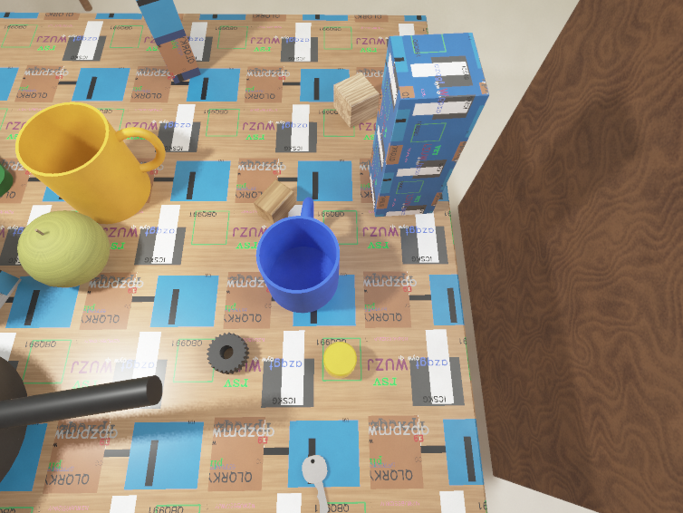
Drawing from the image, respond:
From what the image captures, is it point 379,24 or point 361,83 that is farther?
point 379,24

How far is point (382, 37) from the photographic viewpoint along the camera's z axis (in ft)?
1.994

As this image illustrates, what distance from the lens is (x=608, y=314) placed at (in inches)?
22.09

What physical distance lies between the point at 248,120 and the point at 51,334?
34.0 cm

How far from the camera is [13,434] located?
0.388 metres

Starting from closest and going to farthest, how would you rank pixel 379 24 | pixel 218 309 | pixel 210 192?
pixel 218 309
pixel 210 192
pixel 379 24

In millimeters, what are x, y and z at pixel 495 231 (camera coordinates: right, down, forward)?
(349, -56, 945)

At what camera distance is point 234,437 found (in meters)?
0.407

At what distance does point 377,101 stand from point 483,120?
94.2cm

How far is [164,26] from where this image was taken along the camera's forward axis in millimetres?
493

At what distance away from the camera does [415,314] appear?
1.499ft

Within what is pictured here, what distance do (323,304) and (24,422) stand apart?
0.889ft

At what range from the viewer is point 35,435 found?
0.404 m

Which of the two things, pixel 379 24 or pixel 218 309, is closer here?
pixel 218 309

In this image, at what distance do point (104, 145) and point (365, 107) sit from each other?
0.986 feet

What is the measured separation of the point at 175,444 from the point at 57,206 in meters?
0.316

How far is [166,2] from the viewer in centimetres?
47.0

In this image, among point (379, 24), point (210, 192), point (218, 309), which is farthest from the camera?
point (379, 24)

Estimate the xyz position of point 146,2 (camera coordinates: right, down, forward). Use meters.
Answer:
(-0.218, -0.284, 0.460)

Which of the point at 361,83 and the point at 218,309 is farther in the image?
the point at 361,83

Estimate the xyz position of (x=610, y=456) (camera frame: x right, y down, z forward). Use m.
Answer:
(0.360, 0.267, 0.558)

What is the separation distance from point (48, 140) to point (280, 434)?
394 mm

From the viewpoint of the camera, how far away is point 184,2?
1.508 m
